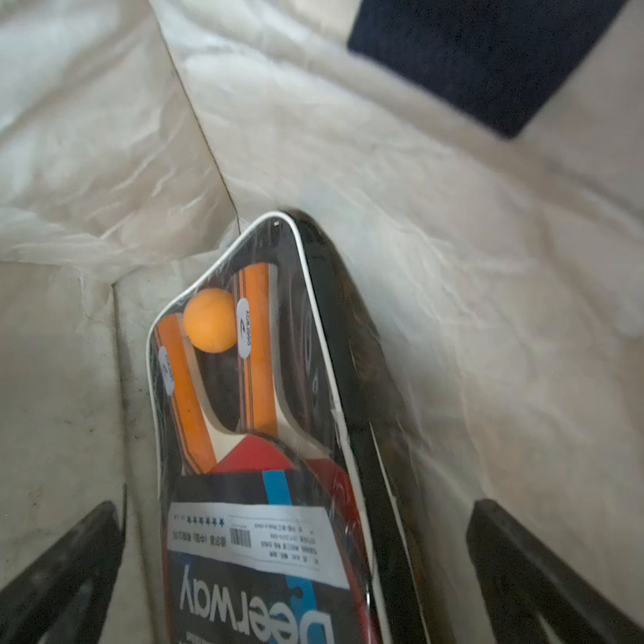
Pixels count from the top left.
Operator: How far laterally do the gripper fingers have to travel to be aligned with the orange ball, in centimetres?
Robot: Left: 5.0 centimeters
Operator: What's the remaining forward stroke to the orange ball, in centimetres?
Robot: 10.6 centimeters
